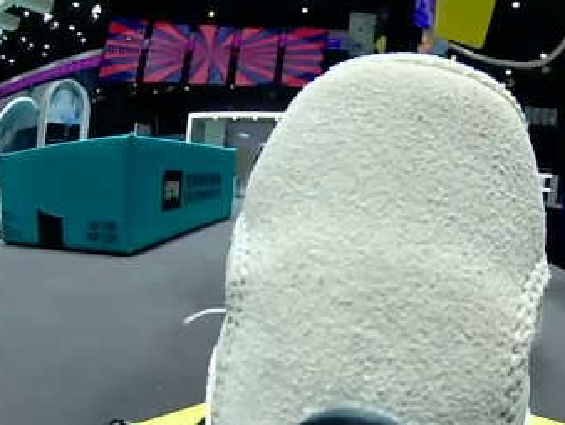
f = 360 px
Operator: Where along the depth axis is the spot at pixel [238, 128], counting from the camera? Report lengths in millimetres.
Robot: 5865 millimetres.
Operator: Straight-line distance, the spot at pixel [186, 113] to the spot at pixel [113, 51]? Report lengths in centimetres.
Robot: 180.9 centimetres.
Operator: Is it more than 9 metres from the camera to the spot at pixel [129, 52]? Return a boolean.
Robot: False
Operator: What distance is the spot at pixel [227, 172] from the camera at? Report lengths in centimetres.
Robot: 70.0 centimetres.
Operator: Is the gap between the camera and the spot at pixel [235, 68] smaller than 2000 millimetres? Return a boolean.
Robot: False
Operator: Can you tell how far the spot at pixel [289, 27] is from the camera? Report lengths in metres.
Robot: 5.322 metres.
